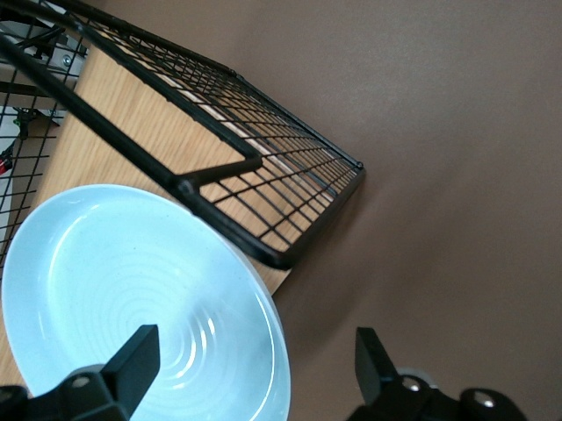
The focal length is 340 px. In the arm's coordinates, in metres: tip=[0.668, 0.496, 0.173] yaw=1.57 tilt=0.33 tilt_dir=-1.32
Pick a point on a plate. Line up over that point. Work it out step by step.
Plate: at (106, 260)
Spot straight below the gripper: (265, 328)
Error right in the picture ≈ -0.100 m
Error up in the picture ≈ 0.024 m
Picture right, in the arm's axes = (cos(yaw), sin(yaw)) = (cos(1.57), sin(1.57)) = (0.001, 1.000)
Picture up, in the arm's axes = (-sin(yaw), cos(yaw)) = (-1.000, 0.001)
Move = error right * picture right + error up * picture up = -0.100 * (0.001, 1.000) + 0.024 * (-1.000, 0.001) = (-0.024, -0.100) m
Goal = tip + move = (0.668, 0.496) + (-0.024, -0.100) = (0.644, 0.396) m
Length of the move = sqrt((-0.024)^2 + (-0.100)^2) = 0.103 m
Lined up to begin with (within 0.02 m)? 0.103 >= 0.02, so no
